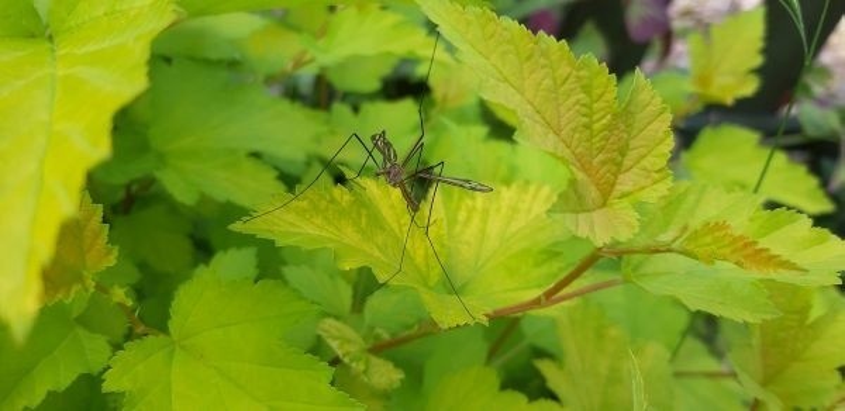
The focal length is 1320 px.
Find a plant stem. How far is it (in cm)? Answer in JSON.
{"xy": [490, 315], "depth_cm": 23.1}
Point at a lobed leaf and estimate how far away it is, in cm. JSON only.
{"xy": [458, 235], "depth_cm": 24.3}
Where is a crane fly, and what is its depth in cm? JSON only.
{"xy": [400, 180], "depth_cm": 24.6}
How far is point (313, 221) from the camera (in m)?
0.219
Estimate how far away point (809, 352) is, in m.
0.243
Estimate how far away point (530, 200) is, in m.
0.247
